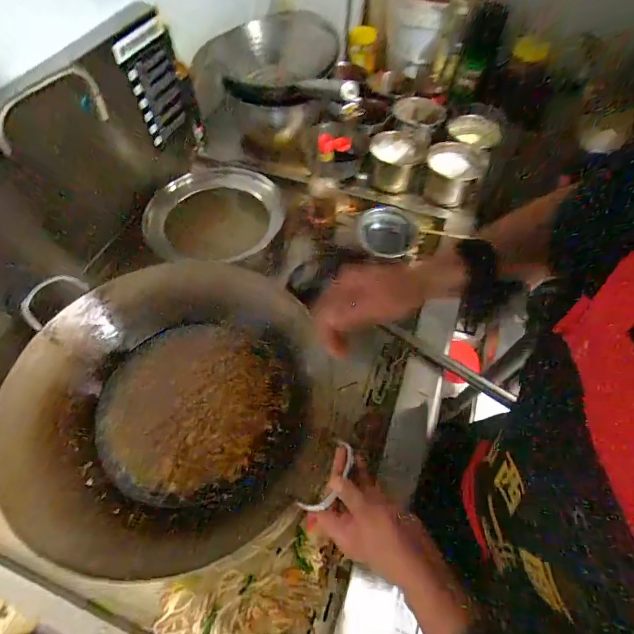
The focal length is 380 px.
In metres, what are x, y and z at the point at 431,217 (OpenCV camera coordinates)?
(0.267, -0.231, 0.879)

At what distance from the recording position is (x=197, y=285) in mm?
669

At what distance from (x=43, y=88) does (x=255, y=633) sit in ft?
2.88

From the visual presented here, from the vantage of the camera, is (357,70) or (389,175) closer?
(389,175)

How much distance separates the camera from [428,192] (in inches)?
34.01

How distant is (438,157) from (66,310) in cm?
79.4

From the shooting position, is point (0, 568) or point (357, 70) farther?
point (357, 70)

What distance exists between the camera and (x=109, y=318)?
61.3cm

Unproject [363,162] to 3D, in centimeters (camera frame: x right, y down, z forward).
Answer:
(10.9, -36.2, 88.9)

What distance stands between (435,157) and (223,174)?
0.50 m

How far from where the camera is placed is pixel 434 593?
34.6 centimetres

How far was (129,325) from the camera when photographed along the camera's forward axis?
2.056ft

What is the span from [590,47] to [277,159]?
757 mm

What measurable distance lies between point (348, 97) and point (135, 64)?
43.9 cm

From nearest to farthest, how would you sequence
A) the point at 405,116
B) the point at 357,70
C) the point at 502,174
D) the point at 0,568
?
1. the point at 0,568
2. the point at 502,174
3. the point at 405,116
4. the point at 357,70

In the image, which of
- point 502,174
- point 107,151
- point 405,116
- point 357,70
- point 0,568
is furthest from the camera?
point 357,70

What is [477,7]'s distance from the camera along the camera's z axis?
86.0cm

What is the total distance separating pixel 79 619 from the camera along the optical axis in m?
0.49

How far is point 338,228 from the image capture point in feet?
3.02

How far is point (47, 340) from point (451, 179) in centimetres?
82.4

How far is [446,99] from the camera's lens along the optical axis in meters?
0.95

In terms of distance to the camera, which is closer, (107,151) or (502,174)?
(107,151)

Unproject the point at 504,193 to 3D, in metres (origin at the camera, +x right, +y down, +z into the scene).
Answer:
(0.421, -0.276, 0.847)
